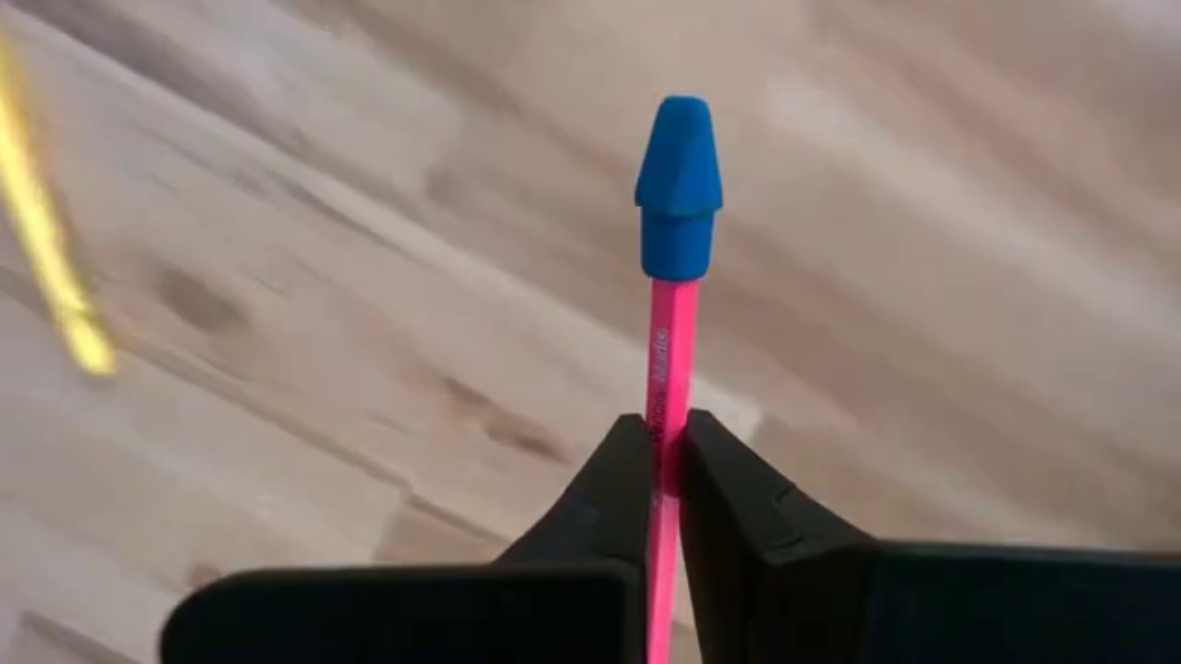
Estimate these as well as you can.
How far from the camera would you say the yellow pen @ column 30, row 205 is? 209 millimetres.
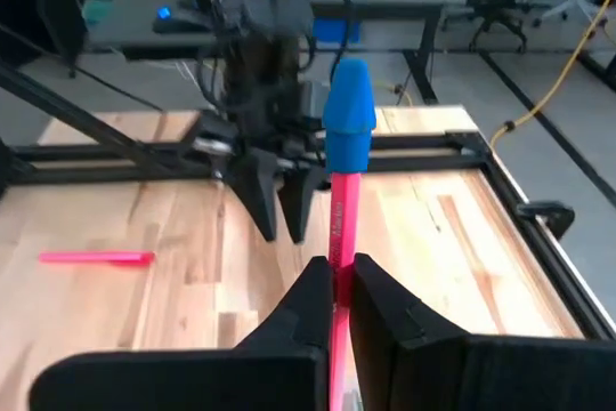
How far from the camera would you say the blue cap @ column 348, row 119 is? 89 millimetres.
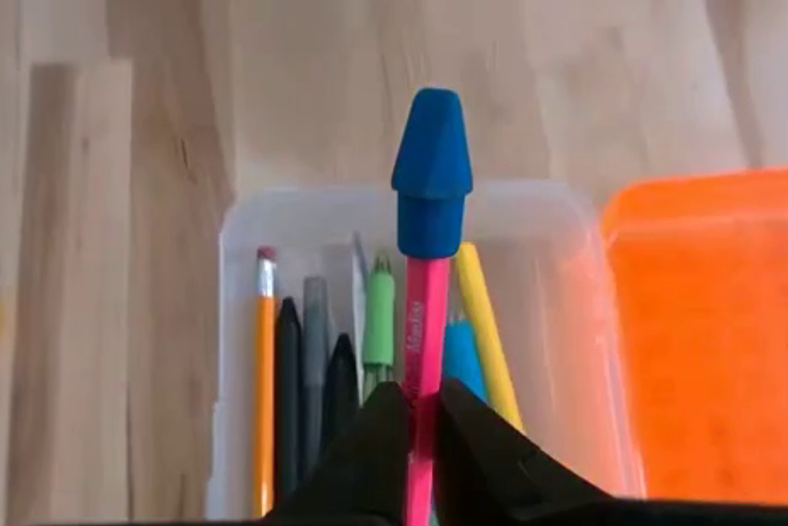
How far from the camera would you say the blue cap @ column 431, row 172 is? 89 millimetres.
